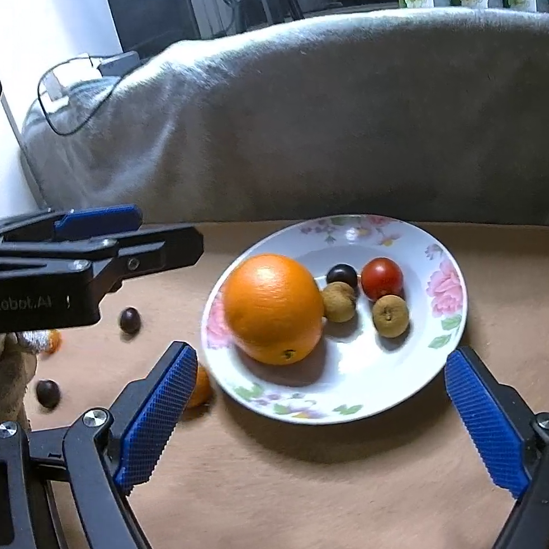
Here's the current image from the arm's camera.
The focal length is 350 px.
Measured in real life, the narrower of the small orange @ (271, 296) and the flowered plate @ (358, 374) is the small orange.
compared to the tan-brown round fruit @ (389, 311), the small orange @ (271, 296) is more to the left in this shot.
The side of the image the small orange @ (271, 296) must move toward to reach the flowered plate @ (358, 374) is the right.
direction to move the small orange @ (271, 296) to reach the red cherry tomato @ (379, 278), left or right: right
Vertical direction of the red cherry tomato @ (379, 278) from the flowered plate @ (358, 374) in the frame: up
